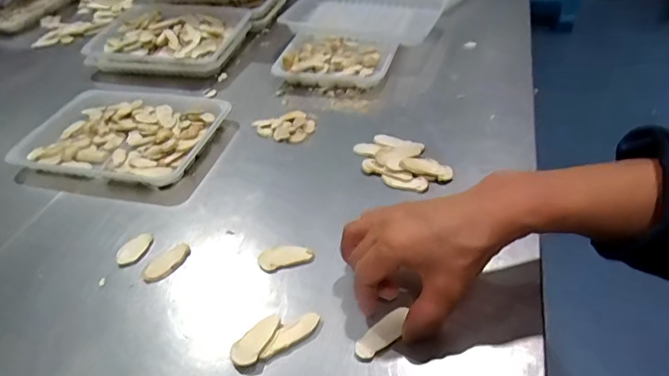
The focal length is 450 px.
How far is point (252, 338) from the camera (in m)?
0.347
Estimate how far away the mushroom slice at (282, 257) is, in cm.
41.2
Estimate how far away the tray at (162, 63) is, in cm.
73.8
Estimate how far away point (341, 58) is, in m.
0.641
